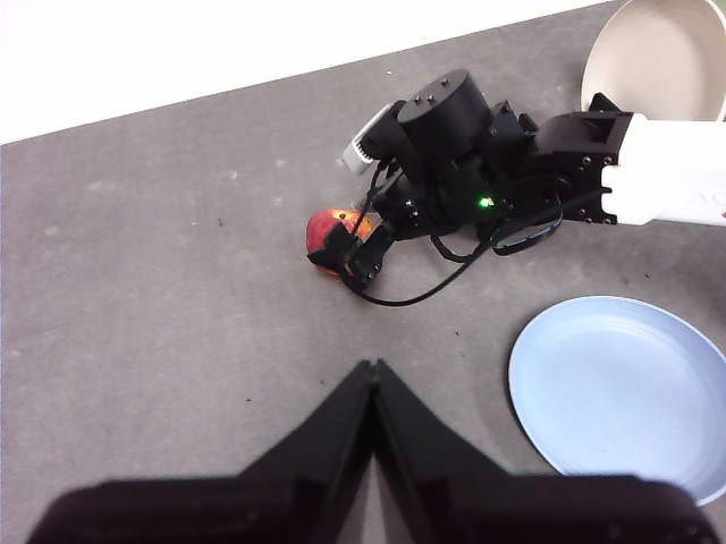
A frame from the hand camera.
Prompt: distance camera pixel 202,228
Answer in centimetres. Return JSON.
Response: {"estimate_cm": 64.2}

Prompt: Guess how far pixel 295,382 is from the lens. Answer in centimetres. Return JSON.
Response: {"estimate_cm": 50.8}

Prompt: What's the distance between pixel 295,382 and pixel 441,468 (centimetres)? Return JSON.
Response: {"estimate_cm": 44.5}

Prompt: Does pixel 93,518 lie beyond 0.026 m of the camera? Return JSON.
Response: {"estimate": true}

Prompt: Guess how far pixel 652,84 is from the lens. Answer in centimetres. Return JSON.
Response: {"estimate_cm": 58.8}

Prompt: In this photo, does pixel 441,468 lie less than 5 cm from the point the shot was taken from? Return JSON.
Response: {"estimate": false}

